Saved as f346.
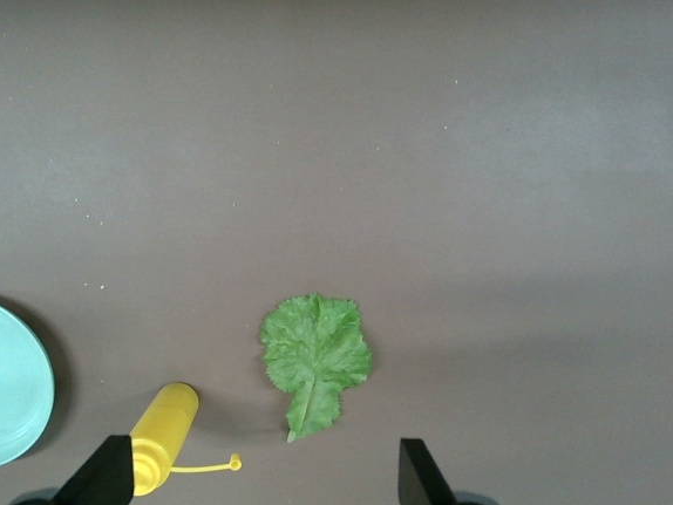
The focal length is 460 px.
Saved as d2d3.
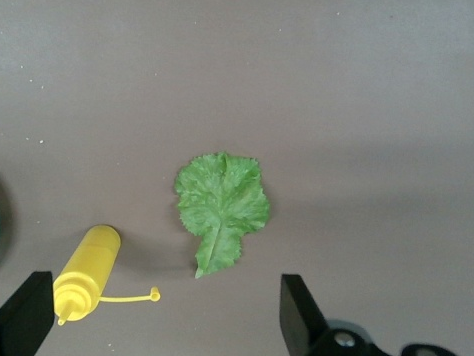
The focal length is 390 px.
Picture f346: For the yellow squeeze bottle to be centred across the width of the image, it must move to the right.
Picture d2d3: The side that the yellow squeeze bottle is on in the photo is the left.
